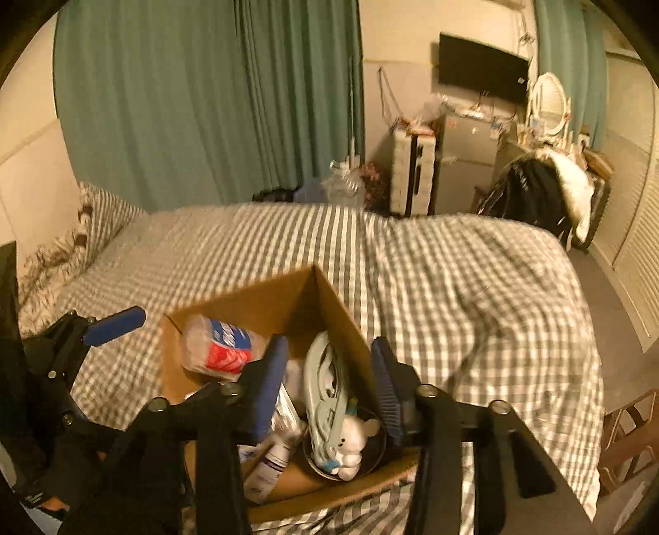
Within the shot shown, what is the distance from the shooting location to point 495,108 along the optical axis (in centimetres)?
126.9

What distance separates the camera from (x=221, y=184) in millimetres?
1521

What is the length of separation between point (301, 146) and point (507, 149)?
5.235 feet

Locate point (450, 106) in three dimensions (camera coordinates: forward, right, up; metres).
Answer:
(1.252, 0.790, 1.112)

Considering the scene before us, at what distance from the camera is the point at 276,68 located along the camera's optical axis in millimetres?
1463

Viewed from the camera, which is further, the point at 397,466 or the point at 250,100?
the point at 250,100

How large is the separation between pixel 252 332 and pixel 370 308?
0.159 metres

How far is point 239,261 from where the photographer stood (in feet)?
1.415

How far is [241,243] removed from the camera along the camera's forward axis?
18.44 inches

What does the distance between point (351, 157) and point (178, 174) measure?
1.317 m

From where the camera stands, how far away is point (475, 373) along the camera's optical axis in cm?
22.1

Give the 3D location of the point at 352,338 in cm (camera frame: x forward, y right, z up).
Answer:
(21.7, 2.0, -5.4)

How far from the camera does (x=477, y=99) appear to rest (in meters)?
1.275

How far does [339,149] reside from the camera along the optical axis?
6.175 feet

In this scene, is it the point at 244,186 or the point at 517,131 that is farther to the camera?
the point at 244,186

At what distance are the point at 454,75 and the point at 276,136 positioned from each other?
149.7 centimetres

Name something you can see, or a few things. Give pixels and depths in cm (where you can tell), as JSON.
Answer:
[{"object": "checked pillow", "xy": [94, 222]}, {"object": "dark round cup", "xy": [371, 453], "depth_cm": 19.4}, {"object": "white suitcase", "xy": [412, 176], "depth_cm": 147.0}, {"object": "small white plush toy", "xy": [354, 440], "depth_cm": 18.5}, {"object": "grey fridge", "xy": [465, 165], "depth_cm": 134.8}]

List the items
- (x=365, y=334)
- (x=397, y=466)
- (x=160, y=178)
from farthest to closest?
(x=160, y=178) > (x=365, y=334) > (x=397, y=466)
